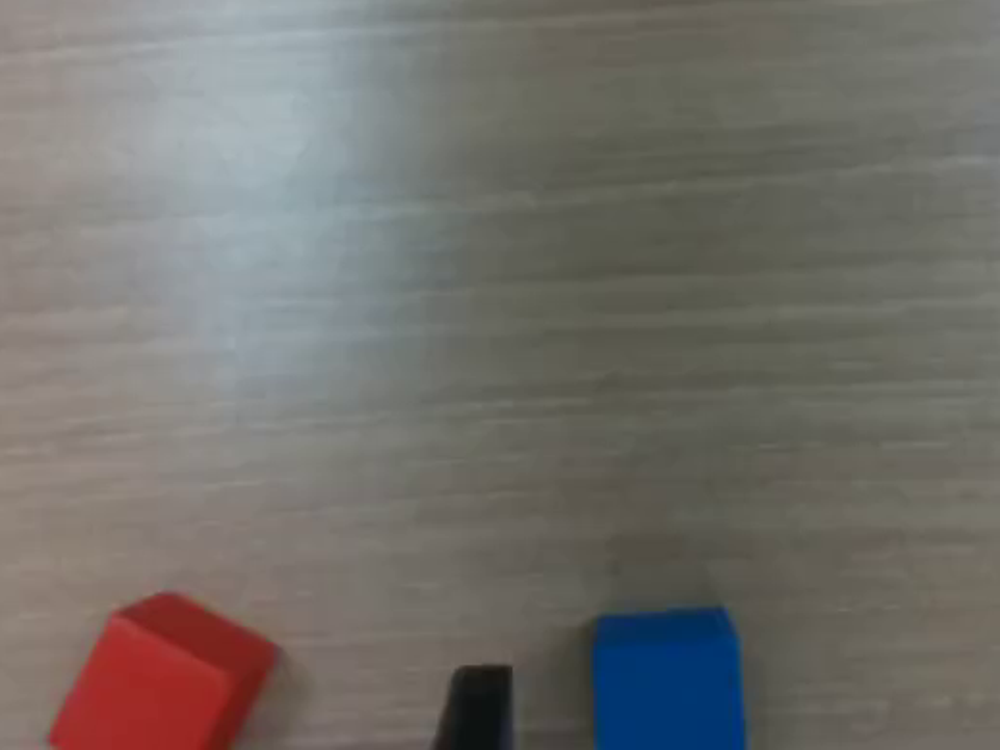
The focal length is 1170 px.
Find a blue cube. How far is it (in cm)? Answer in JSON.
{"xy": [667, 668], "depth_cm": 20.5}
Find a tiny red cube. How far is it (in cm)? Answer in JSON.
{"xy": [174, 673], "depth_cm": 20.8}
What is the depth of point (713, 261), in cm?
23.6
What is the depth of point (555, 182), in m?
0.24
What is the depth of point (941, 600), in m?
0.23
